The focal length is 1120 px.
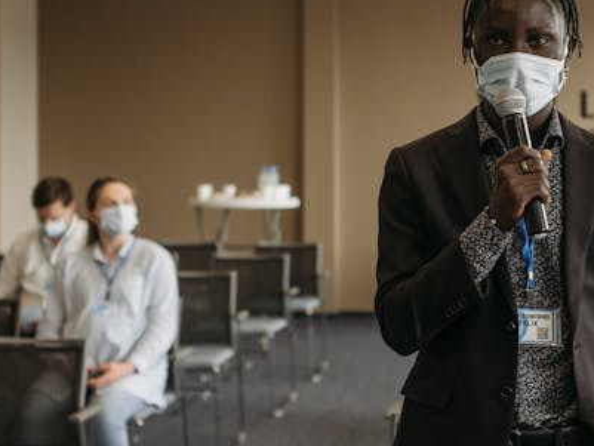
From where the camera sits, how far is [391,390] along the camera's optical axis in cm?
762

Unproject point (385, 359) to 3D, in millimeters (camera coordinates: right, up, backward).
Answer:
(716, -1097, -8953)

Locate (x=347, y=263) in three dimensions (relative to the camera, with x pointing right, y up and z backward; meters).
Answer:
(0.53, -0.42, -11.68)

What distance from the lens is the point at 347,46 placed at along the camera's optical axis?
1162 centimetres

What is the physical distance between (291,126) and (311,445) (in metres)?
6.14

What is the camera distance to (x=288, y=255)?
24.3 ft

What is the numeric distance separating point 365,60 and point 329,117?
71cm

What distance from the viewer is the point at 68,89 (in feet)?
39.1

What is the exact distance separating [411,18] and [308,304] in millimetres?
4716

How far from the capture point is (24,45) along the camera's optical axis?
11.6m

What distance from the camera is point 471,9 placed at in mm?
1647

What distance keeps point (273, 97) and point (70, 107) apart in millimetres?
2169

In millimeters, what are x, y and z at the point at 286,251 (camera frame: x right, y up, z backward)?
(-75, -206, -8139)

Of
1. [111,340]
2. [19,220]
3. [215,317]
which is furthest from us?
[19,220]

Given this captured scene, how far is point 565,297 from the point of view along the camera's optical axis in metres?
1.52

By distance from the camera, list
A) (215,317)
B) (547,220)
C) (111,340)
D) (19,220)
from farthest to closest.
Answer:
(19,220) > (215,317) > (111,340) > (547,220)

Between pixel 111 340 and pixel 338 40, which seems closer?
pixel 111 340

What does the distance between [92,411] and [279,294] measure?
3345 millimetres

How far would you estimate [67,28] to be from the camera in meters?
11.9

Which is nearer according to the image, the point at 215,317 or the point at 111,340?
the point at 111,340

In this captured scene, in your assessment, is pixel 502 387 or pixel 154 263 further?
pixel 154 263

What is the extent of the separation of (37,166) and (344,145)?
129 inches

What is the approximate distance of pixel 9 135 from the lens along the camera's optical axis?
11.1m
